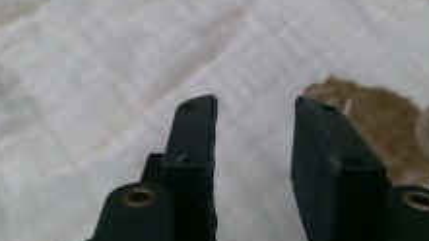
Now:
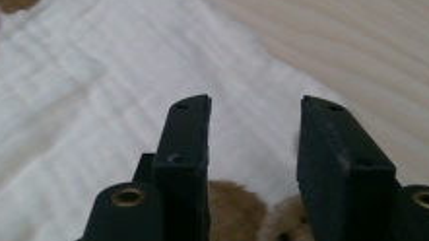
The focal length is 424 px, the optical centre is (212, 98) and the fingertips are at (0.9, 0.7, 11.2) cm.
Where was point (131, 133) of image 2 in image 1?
[288, 47]
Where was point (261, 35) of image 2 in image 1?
out of view
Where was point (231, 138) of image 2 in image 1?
[381, 54]
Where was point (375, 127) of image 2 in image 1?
out of view
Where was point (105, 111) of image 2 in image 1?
[261, 30]
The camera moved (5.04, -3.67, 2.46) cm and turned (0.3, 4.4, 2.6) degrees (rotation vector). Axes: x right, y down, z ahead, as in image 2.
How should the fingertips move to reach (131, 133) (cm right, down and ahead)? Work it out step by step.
Match in image 1: (288, 47)
Lens distortion: small
Corrected for the turn = (288, 47) rotated by (-0.3, -4.4, -2.6) degrees = (252, 47)
Shift in x = 252 - 131 = 121 px
Pixels from centre = 252 - 212 = 40 px
Depth = (focal length * move right - pixels from centre * move ahead) / shift = (424 * 5.04 - 40 * 2.46) / 121 = (2136.96 - 98.4) / 121 = 2038.56 / 121 = 16.8 cm
Right of the camera = (x - centre x) * depth / focal length = (131 - 212) * 16.8 / 424 = -3.2 cm
Down from the camera = (y - centre y) * depth / focal length = (133 - 98) * 16.8 / 424 = 1.4 cm
Offset = (right, down, depth) - fingertips = (-3.2, 1.4, 16.8) - (0.9, 0.7, 11.2) = (-4.1, 0.7, 5.6) cm
Would the fingertips close on that exact spot? no
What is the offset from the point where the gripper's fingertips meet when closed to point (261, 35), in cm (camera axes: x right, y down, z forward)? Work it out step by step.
Match in image 1: out of view, so can't triangulate
Depth ≈ 19.1 cm
Right of the camera = (x - centre x) * depth / focal length = (261 - 212) * 19.1 / 424 = 2.2 cm
Down from the camera = (y - centre y) * depth / focal length = (35 - 98) * 19.1 / 424 = -2.8 cm
Offset = (right, down, depth) - fingertips = (2.2, -2.8, 19.1) - (0.9, 0.7, 11.2) = (1.3, -3.5, 7.9) cm
Would the fingertips close on that exact spot? no
